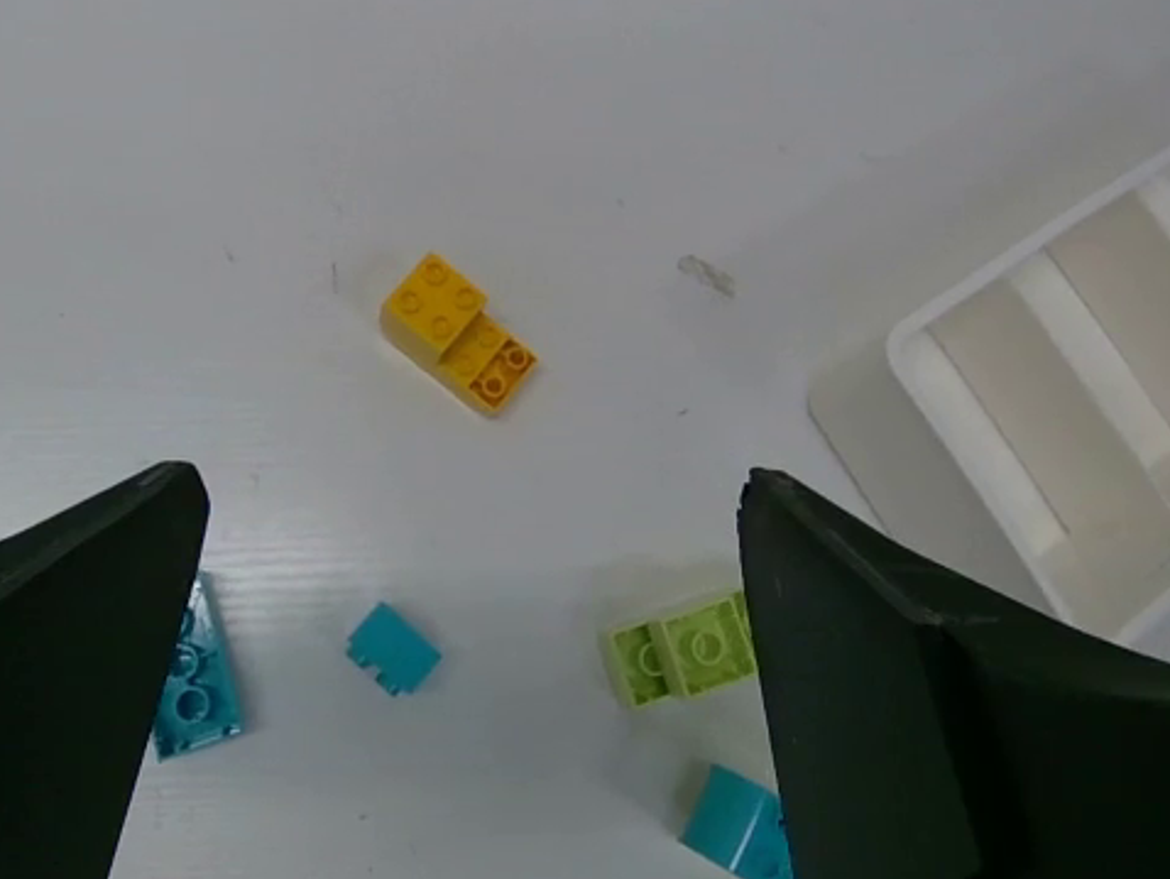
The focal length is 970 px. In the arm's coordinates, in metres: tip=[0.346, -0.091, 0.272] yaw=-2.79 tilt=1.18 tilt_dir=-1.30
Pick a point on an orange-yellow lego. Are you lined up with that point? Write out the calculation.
Orange-yellow lego: pixel (432, 317)
Where the gripper would land if lowered straight down: (360, 601)
Gap right in the picture ≈ 0.021 m
Gap up in the picture ≈ 0.109 m
Picture right, in the arm's axes = (cos(yaw), sin(yaw)) = (cos(-2.79), sin(-2.79)) = (-0.939, -0.344)
Picture up, in the arm's axes = (-sin(yaw), cos(yaw)) = (0.344, -0.939)
Move = gap right * picture right + gap up * picture up = 0.021 * (-0.939, -0.344) + 0.109 * (0.344, -0.939) = (0.018, -0.110) m
New position = tip + move = (0.346, -0.091) + (0.018, -0.110) = (0.364, -0.201) m
Length of the move = sqrt(0.018^2 + (-0.110)^2) = 0.111 m
Lined up (within 0.02 m)? 0.111 >= 0.02, so no
